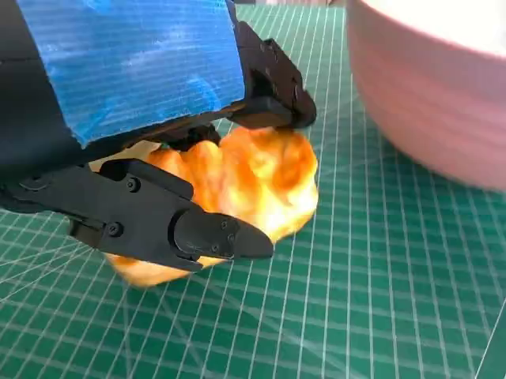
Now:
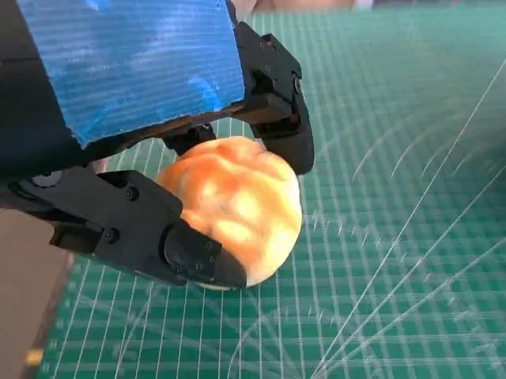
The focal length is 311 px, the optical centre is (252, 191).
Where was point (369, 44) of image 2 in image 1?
[319, 25]
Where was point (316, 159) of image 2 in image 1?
hidden
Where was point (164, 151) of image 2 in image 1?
hidden
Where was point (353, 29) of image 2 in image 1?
[312, 13]
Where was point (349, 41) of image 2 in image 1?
[304, 21]
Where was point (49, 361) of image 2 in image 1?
out of view
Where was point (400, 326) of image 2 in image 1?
hidden
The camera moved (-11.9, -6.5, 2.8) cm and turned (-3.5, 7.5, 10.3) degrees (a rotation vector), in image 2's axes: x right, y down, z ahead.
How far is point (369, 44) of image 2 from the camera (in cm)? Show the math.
Same point in image 1: (319, 25)
Lens distortion: small
Without the rotation = (319, 25) rotated by (3.5, -7.5, -10.3) degrees = (246, -4)
Shift in x = 246 - 369 = -123 px
Pixels from centre = 246 - 252 = -6 px
Depth = (focal length · move right - pixels from centre · move ahead) / shift = (311 · (-11.9) - (-6) · 2.8) / (-123) = (-3700.9 - (-16.8)) / (-123) = -3684.1 / (-123) = 30.0 cm
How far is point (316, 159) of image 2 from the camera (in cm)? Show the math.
Same point in image 1: hidden, so can't triangulate
Estimated depth ≈ 21.6 cm
